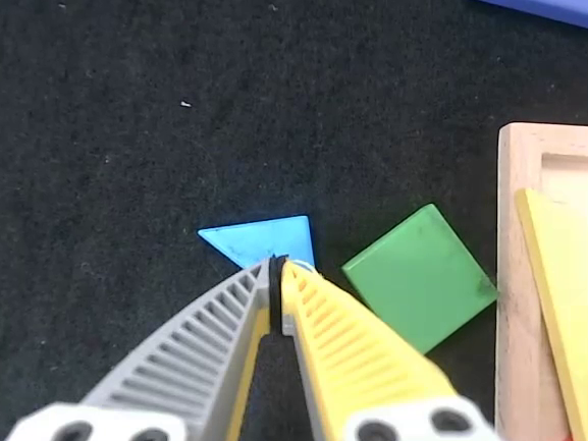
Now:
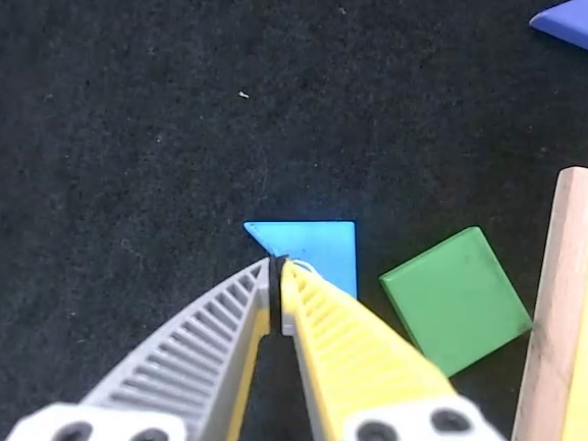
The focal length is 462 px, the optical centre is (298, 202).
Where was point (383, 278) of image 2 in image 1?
[345, 268]
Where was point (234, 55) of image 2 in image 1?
[171, 66]
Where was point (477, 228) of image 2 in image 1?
[433, 205]
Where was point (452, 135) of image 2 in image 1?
[398, 116]
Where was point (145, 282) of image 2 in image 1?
[109, 302]
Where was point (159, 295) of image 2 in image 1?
[126, 313]
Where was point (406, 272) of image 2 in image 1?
[366, 259]
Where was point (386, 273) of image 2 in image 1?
[347, 262]
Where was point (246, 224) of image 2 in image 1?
[201, 232]
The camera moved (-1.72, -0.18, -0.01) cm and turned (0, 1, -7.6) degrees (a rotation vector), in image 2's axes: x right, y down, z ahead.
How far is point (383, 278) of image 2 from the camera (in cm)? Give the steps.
In image 1: (345, 268)
Lens distortion: small
Corrected for the turn = (345, 268) rotated by (0, -1, 7.6) degrees = (328, 273)
Shift in x = 328 - 383 = -55 px
Pixels from centre = 328 - 298 = 30 px
Depth = (focal length * move right - pixels from centre * move ahead) / shift = (462 * (-1.72) - 30 * (-0.01)) / (-55) = (-794.64 - (-0.3)) / (-55) = -794.34 / (-55) = 14.4 cm
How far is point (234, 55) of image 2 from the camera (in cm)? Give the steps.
In image 1: (171, 66)
Lens distortion: small
Corrected for the turn = (171, 66) rotated by (0, -1, 7.6) degrees = (182, 49)
Shift in x = 182 - 234 = -52 px
Pixels from centre = 182 - 298 = -116 px
Depth = (focal length * move right - pixels from centre * move ahead) / shift = (462 * (-1.72) - (-116) * (-0.01)) / (-52) = (-794.64 - 1.16) / (-52) = -795.8 / (-52) = 15.3 cm
